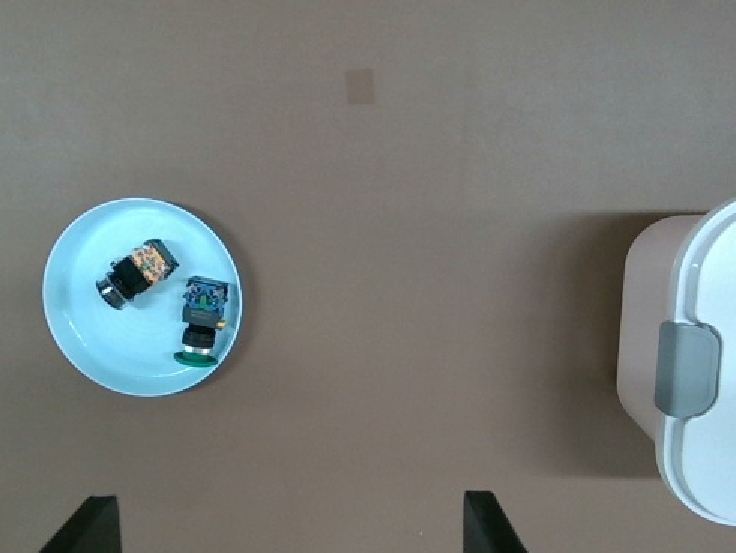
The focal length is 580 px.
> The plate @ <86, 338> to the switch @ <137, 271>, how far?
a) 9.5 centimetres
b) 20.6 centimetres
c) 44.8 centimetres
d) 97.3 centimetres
a
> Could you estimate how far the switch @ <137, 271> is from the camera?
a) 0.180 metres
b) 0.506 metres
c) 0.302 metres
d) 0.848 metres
b
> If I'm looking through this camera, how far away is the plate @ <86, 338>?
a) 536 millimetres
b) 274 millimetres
a
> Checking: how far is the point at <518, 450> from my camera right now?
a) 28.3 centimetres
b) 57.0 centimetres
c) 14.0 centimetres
b
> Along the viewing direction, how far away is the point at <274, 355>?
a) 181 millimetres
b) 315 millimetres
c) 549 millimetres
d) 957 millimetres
c
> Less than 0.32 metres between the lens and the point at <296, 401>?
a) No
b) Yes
a
